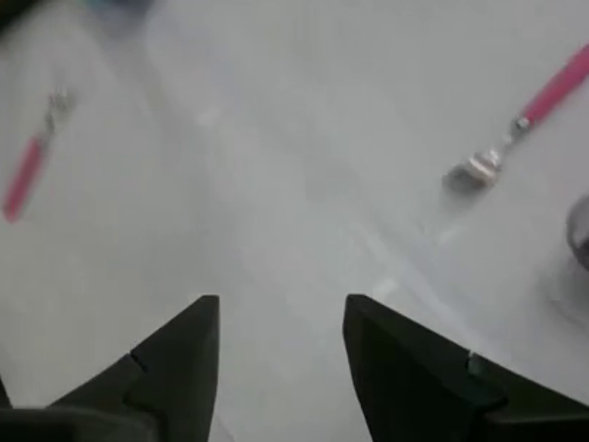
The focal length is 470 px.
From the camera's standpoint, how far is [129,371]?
0.064 m

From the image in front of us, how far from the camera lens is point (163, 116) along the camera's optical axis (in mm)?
514

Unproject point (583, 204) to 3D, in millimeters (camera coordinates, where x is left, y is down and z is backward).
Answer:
(-223, -12, -391)

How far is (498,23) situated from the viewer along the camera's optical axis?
468mm

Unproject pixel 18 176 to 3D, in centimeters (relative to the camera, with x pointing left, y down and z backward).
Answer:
(33.4, -5.4, -52.5)

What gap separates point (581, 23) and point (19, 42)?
669 millimetres

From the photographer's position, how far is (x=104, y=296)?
444 mm

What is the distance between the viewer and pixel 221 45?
1.752ft

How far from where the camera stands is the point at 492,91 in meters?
0.443

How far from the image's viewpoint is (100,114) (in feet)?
1.756

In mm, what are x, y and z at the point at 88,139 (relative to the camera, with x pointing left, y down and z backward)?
(243, -96, -525)

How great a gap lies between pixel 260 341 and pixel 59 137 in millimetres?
355

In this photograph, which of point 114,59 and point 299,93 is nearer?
point 299,93

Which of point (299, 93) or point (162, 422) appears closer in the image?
point (162, 422)

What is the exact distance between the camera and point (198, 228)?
45.1cm

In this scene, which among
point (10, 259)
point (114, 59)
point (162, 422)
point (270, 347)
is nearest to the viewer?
point (162, 422)

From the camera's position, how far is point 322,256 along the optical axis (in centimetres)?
41.6

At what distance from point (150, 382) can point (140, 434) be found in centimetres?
1.6

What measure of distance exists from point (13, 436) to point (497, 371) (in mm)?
65

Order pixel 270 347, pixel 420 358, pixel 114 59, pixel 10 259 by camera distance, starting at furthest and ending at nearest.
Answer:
pixel 114 59
pixel 10 259
pixel 270 347
pixel 420 358

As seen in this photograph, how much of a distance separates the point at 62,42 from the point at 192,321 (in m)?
0.646

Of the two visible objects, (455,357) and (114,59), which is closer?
(455,357)

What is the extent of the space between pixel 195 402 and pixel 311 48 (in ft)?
1.583
